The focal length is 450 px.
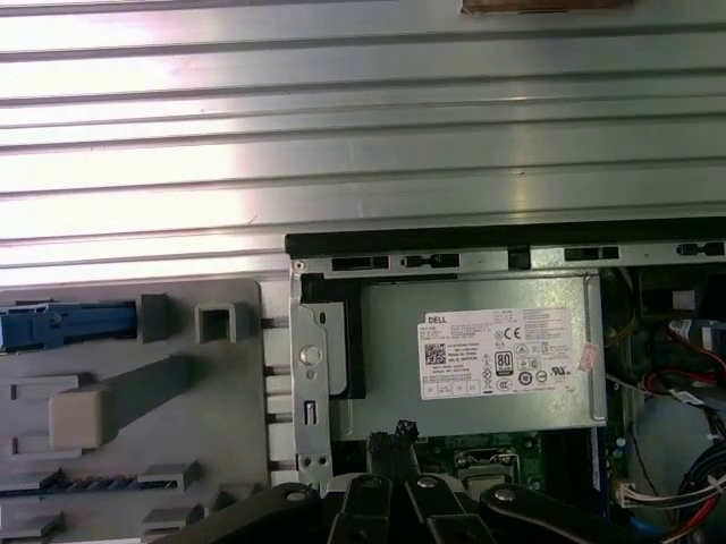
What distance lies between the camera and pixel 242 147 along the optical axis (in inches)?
14.96

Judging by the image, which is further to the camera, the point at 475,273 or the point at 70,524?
the point at 70,524

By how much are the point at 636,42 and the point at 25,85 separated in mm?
530

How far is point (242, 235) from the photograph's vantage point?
1.241 feet

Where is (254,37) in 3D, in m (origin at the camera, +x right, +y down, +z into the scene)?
(-0.093, -0.205, 0.382)

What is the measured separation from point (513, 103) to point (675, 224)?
214mm

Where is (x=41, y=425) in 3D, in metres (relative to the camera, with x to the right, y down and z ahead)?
(-0.261, 0.121, 0.360)

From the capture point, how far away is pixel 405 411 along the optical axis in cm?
22.0

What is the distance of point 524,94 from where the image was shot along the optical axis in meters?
0.387

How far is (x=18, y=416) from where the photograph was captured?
1.181 feet

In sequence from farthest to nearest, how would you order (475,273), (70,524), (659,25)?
(659,25)
(70,524)
(475,273)

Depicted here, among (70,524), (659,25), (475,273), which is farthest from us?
(659,25)

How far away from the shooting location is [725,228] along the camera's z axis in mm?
215

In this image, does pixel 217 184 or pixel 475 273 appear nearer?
pixel 475 273

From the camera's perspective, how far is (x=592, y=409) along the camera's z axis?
0.221 metres

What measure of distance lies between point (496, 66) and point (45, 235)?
0.411 meters

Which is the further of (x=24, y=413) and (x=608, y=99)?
(x=608, y=99)

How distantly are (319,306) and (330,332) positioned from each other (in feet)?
0.043

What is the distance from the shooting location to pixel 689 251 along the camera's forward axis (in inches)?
8.45

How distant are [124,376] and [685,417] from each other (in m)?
0.433

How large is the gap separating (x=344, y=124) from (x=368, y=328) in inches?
8.90

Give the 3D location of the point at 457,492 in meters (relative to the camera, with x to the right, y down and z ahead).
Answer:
(0.024, 0.056, 0.115)

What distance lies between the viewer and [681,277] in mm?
225
